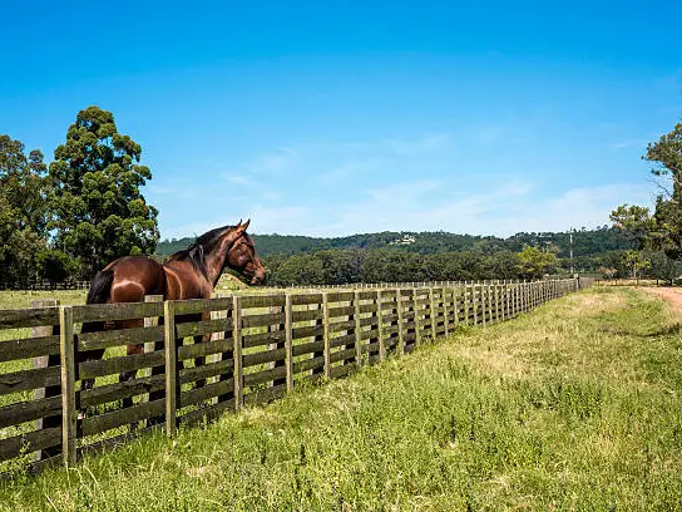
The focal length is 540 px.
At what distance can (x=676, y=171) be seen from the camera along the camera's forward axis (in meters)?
15.2

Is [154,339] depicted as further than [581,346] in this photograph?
No

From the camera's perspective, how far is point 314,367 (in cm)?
852

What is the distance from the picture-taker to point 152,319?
5917 mm

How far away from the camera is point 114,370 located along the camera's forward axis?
5.14 metres

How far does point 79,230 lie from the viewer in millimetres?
42021

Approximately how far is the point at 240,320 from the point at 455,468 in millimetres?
3706

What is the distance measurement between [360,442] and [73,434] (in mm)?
2430

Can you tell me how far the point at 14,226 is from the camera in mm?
57631

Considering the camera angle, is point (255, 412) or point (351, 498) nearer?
point (351, 498)

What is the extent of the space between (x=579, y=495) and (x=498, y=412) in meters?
2.12

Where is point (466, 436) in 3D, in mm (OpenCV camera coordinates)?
(1147, 1637, 4927)

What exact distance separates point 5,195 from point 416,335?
57177 millimetres

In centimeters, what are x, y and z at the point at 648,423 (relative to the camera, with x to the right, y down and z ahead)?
(303, 165, 531)

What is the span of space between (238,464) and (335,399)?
8.74 feet

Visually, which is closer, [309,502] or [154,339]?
[309,502]

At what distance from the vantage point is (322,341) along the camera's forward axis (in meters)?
8.88

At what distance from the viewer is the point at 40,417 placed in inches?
173

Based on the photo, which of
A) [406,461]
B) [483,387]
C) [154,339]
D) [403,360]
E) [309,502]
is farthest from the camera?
[403,360]

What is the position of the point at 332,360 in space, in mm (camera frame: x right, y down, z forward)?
(-137, 1780, 9238)

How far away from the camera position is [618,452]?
4.45 meters

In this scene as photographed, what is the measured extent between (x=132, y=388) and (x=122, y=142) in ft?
148

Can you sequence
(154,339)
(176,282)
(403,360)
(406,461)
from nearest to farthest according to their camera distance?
(406,461) → (154,339) → (176,282) → (403,360)
